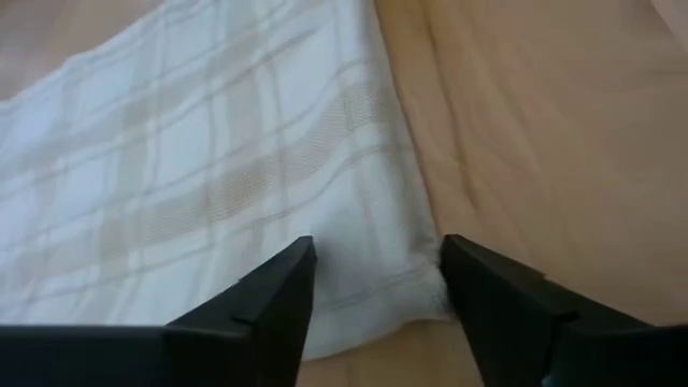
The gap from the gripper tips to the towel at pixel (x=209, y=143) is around 10.3 cm.
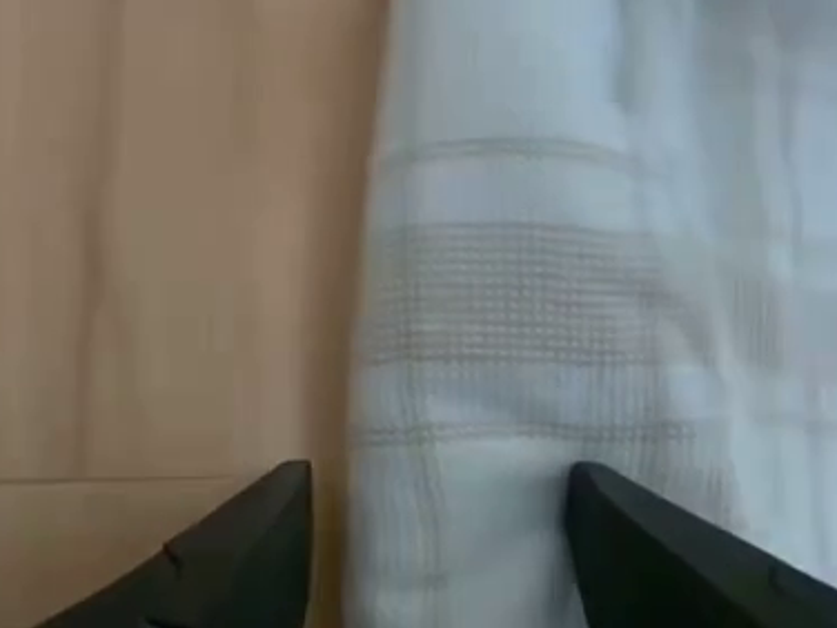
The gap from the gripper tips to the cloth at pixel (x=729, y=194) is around 8.6 cm.
